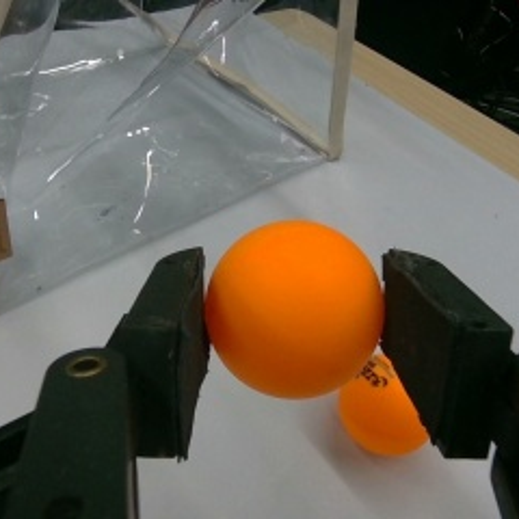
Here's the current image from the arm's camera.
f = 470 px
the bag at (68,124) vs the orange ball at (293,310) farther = bag
